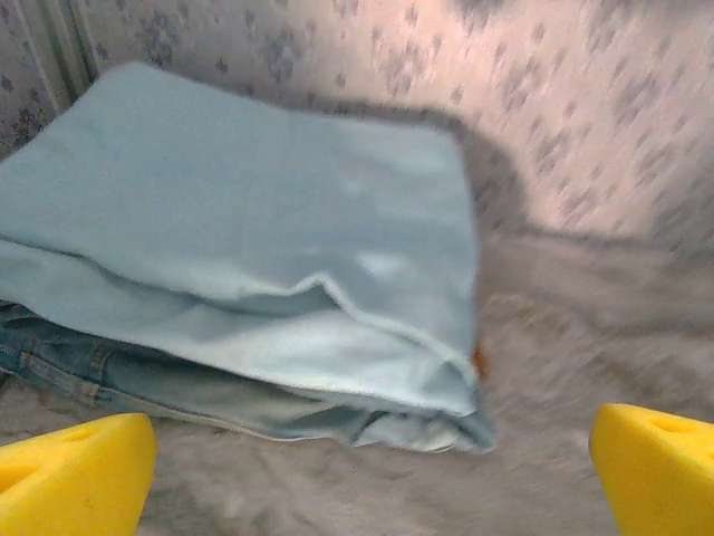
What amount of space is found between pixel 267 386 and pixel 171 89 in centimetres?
26.7

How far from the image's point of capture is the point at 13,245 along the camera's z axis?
23.3 cm

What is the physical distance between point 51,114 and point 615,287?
1.935 feet

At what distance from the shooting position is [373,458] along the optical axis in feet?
1.003

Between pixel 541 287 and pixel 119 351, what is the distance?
38.8 cm

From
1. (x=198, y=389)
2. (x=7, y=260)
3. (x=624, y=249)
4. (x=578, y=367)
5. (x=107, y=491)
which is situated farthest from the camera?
(x=624, y=249)

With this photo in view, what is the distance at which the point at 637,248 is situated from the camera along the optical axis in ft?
1.718

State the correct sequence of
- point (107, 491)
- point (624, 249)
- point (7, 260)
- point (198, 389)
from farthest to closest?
point (624, 249) → point (198, 389) → point (7, 260) → point (107, 491)

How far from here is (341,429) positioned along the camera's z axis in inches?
12.12

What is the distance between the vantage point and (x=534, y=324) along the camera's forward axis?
41.6 centimetres

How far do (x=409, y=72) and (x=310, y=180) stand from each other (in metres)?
0.165

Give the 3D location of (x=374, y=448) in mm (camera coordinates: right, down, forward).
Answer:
(8, 128, 311)

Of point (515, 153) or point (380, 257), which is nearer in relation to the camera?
point (380, 257)

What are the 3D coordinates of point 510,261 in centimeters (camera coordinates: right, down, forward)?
(16.2, -0.8, 48.0)

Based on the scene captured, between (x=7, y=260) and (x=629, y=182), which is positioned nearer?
(x=7, y=260)

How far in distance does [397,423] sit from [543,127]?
33.4 centimetres

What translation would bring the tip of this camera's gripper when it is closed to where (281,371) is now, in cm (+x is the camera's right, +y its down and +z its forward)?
(-4.9, 2.5, 16.4)

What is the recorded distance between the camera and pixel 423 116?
447 mm

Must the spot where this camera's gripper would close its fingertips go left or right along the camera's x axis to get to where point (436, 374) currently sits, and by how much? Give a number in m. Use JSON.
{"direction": "right", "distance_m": 0.045}

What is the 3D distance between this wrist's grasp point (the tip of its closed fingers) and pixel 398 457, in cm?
23.8

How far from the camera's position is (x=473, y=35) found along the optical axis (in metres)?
0.395

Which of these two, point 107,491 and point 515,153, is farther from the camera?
point 515,153

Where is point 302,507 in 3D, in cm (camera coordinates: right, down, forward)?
(-3.8, 15.3, 27.8)

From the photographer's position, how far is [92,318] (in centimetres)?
23.7

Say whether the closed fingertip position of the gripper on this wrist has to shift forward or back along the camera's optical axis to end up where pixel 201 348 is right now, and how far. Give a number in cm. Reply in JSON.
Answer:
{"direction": "forward", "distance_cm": 15.1}

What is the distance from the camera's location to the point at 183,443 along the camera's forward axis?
11.78 inches

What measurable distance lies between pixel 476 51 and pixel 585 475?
366mm
